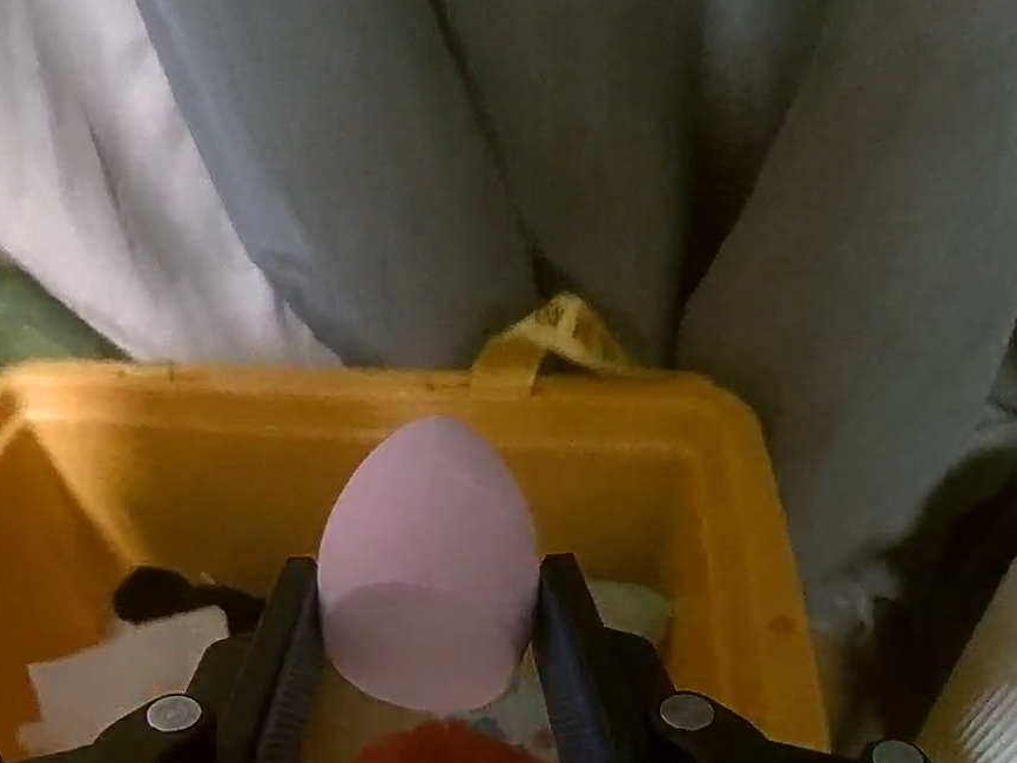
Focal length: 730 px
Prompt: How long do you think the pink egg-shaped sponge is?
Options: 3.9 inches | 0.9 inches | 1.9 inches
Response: 1.9 inches

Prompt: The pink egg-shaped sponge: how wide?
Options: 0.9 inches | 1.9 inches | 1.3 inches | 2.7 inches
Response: 1.3 inches

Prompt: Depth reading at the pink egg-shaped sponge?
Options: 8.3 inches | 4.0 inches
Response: 4.0 inches

